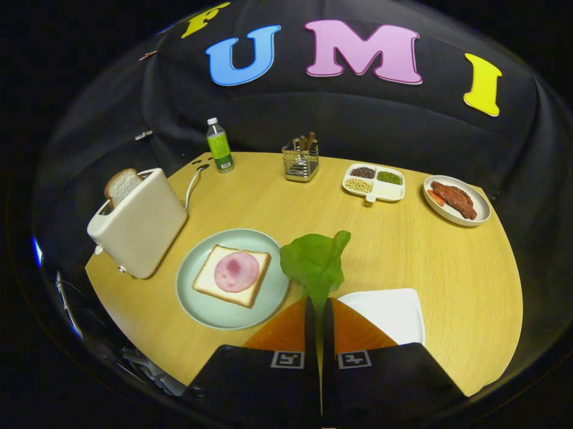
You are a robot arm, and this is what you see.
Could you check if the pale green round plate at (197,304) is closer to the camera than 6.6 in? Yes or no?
No.
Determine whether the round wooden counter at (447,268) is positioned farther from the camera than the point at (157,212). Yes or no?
No.
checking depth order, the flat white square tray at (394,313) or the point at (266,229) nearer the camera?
The flat white square tray at (394,313).
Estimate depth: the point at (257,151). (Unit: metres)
Approximately 0.774 m.
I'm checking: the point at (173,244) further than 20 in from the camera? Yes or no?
No.
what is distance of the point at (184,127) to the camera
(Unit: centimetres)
Approximately 83.2 cm.
